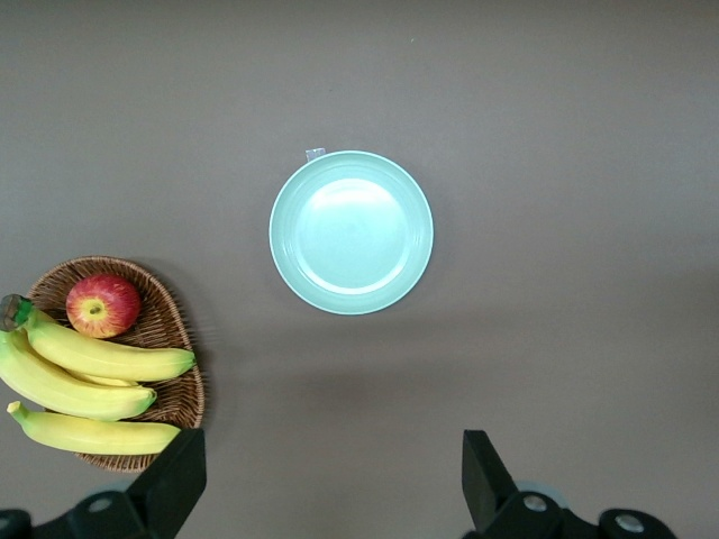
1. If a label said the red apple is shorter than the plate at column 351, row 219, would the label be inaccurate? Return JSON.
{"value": "no"}
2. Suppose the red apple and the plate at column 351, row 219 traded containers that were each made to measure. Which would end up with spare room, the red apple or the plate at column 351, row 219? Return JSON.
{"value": "the red apple"}
